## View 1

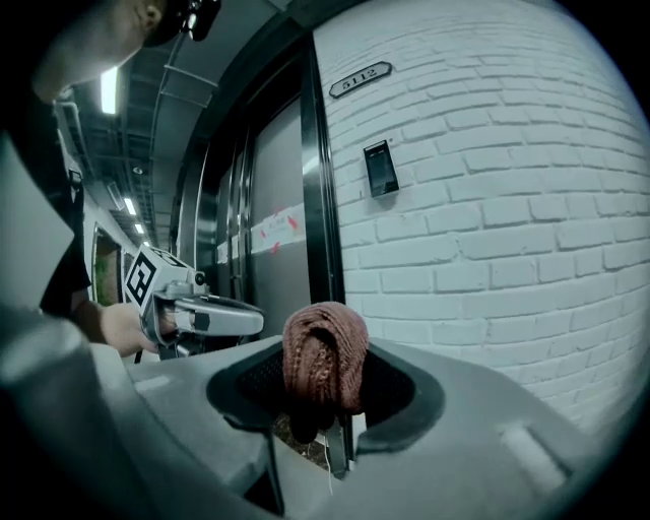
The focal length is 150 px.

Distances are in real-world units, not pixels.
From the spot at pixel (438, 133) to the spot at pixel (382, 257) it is 14.2 inches.
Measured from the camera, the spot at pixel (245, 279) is 42.2 inches away.
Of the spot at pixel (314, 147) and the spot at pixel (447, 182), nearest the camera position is the spot at pixel (447, 182).
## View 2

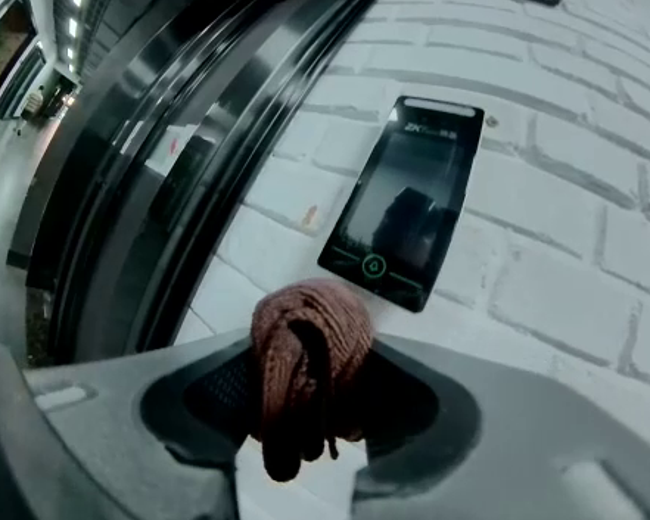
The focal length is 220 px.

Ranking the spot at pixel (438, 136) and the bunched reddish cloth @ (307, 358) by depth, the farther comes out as the spot at pixel (438, 136).
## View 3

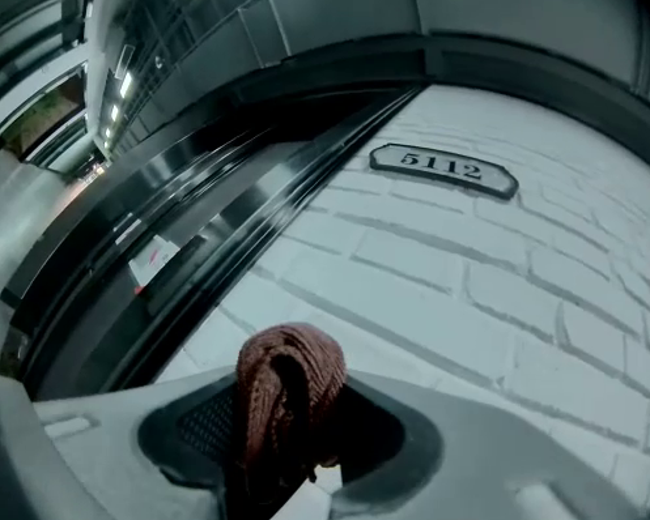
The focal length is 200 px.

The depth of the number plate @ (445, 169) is 12.2 inches.
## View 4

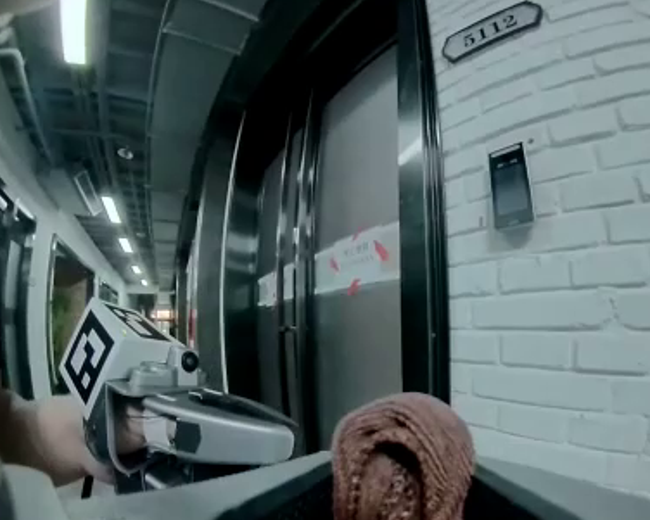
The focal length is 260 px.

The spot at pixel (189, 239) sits 204.1 inches from the camera.
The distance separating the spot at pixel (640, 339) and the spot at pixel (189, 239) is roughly 231.5 inches.
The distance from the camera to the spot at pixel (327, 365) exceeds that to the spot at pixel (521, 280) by 31.5 inches.
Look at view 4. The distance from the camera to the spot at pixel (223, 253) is 89.1 inches.
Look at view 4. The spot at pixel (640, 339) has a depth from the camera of 7.0 inches.
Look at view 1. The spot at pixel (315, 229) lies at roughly 17.6 inches from the camera.
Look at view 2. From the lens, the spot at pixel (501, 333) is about 5.0 inches away.
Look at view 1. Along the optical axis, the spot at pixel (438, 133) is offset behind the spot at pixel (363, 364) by 7.6 inches.
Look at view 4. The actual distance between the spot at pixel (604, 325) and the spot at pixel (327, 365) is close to 42.9 inches.
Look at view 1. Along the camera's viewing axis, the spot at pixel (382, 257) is 14.8 inches out.
